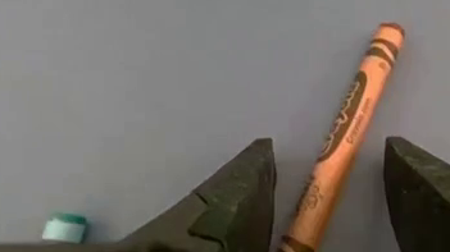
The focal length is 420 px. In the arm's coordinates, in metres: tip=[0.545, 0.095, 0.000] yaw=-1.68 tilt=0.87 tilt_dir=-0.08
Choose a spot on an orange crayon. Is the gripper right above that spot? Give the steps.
Orange crayon: at (342, 122)
Going straight down, the gripper lands at: (328, 164)
Gap right in the picture ≈ 0.003 m
Gap up in the picture ≈ 0.009 m
Picture right, in the arm's axes = (cos(yaw), sin(yaw)) = (cos(-1.68), sin(-1.68)) = (-0.109, -0.994)
Picture up, in the arm's axes = (-sin(yaw), cos(yaw)) = (0.994, -0.109)
Move = gap right * picture right + gap up * picture up = 0.003 * (-0.109, -0.994) + 0.009 * (0.994, -0.109) = (0.009, -0.004) m
Goal = tip + move = (0.545, 0.095) + (0.009, -0.004) = (0.554, 0.091) m
Length of the move = sqrt(0.009^2 + (-0.004)^2) = 0.010 m
Lined up (within 0.02 m)? 0.010 < 0.02, so yes
